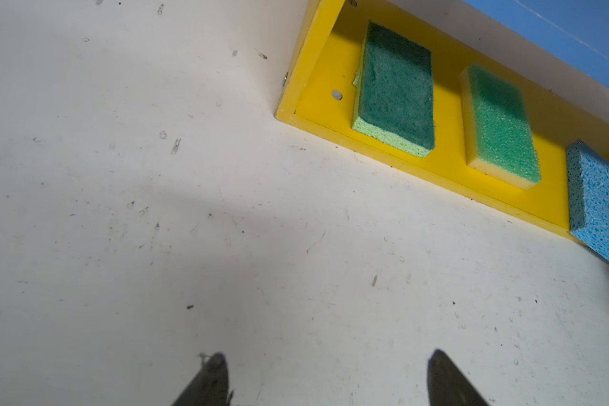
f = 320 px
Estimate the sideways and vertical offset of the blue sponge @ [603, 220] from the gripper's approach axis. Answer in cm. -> 27.3 cm right, 8.7 cm down
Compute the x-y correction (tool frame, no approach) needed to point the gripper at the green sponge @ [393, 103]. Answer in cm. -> 5.5 cm right, 2.2 cm up
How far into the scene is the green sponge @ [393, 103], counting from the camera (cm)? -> 26.4 cm
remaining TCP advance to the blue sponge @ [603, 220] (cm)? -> 20.4 cm
